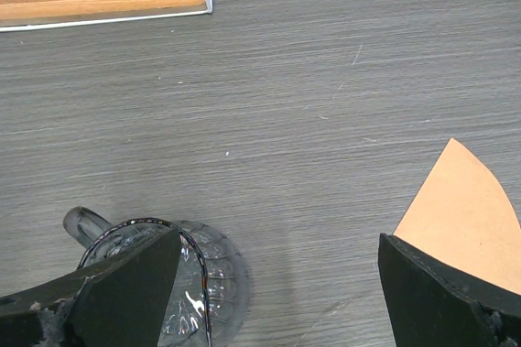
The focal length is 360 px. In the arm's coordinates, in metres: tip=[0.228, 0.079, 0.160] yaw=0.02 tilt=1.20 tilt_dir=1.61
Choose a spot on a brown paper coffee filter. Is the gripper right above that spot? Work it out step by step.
Brown paper coffee filter: at (460, 219)
Where the gripper would land: (288, 281)
Error right in the picture ~ 0.147 m
Error up in the picture ~ 0.052 m
Picture right, in the arm's axes = (cos(yaw), sin(yaw)) = (cos(0.02), sin(0.02)) = (1.000, 0.020)
Picture up, in the arm's axes = (-sin(yaw), cos(yaw)) = (-0.020, 1.000)
Move = error right * picture right + error up * picture up = 0.147 * (1.000, 0.020) + 0.052 * (-0.020, 1.000) = (0.146, 0.055) m
Goal = tip + move = (0.228, 0.079) + (0.146, 0.055) = (0.374, 0.134) m
Length of the move = sqrt(0.146**2 + 0.055**2) = 0.156 m
Lined up (within 0.02 m)? 0.156 >= 0.02, so no
